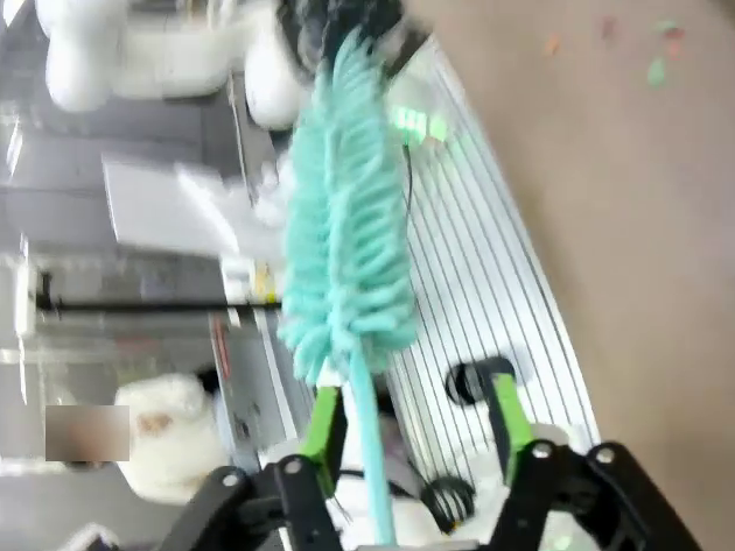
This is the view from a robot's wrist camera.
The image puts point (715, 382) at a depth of 32.0 cm.
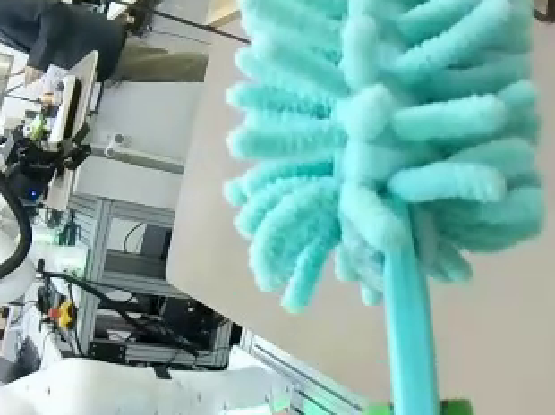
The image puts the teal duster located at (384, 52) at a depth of 13.9 cm.
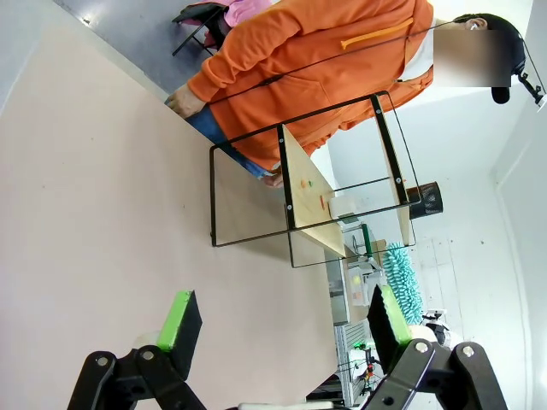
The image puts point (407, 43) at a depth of 55.1 cm.
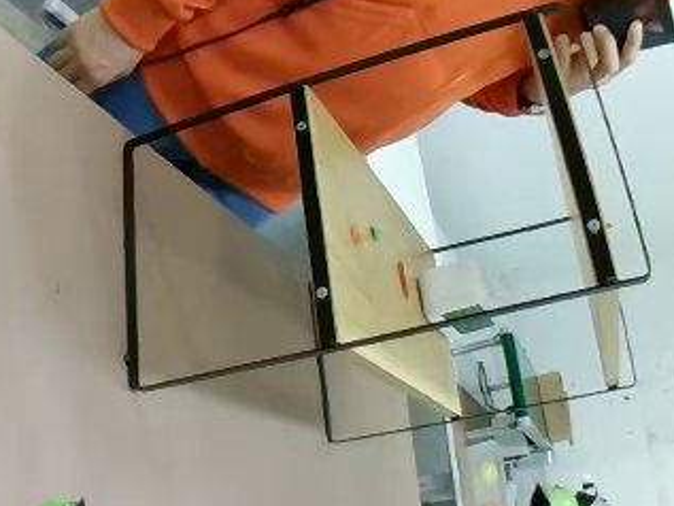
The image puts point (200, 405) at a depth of 61.9 cm.
